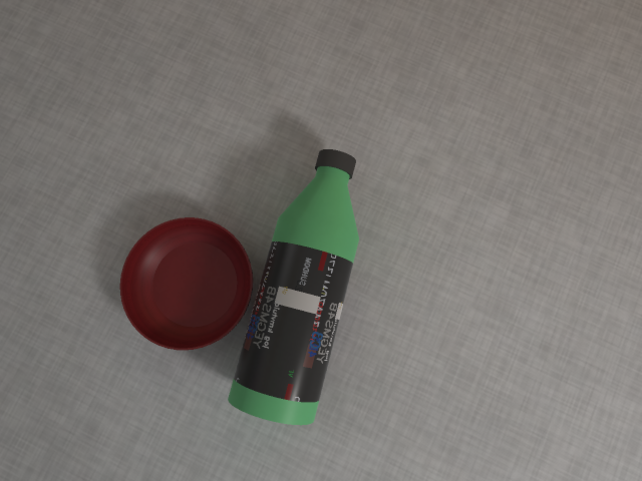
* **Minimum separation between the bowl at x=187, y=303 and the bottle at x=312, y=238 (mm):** 5
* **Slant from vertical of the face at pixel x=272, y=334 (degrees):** 71
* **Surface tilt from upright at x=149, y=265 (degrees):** 54
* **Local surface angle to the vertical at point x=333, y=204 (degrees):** 59
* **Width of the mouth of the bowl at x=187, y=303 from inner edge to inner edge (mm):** 98
